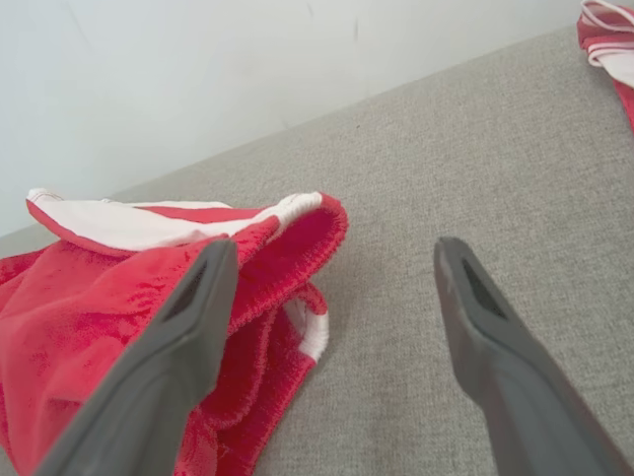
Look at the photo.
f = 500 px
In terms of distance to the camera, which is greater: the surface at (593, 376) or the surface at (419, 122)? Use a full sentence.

Comparing the surface at (419, 122) and the surface at (593, 376), the more distant object is the surface at (419, 122).

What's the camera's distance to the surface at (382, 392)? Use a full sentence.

Looking through the camera, the surface at (382, 392) is about 16.9 centimetres away.

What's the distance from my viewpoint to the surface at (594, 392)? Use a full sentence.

The surface at (594, 392) appears at a camera distance of 13.8 centimetres.

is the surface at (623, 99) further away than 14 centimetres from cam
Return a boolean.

true

